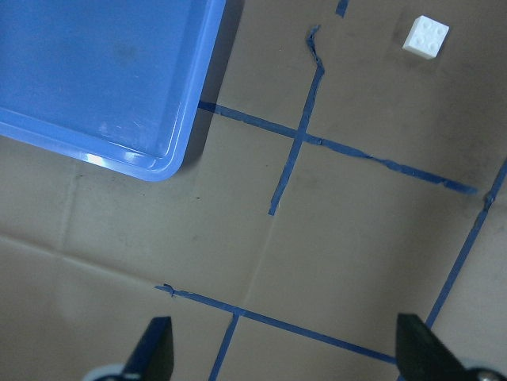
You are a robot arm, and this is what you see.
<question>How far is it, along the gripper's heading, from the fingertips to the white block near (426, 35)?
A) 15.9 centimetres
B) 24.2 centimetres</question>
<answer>B) 24.2 centimetres</answer>
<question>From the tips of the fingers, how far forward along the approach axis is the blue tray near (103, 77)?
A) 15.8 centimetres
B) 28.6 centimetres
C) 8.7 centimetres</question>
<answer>B) 28.6 centimetres</answer>
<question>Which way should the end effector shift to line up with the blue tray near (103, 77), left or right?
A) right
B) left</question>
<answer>B) left</answer>
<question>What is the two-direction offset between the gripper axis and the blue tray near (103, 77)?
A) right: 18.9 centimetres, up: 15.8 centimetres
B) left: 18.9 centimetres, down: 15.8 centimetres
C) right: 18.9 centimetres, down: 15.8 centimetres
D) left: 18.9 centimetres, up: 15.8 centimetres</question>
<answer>D) left: 18.9 centimetres, up: 15.8 centimetres</answer>
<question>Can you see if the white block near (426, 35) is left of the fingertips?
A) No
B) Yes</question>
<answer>A) No</answer>
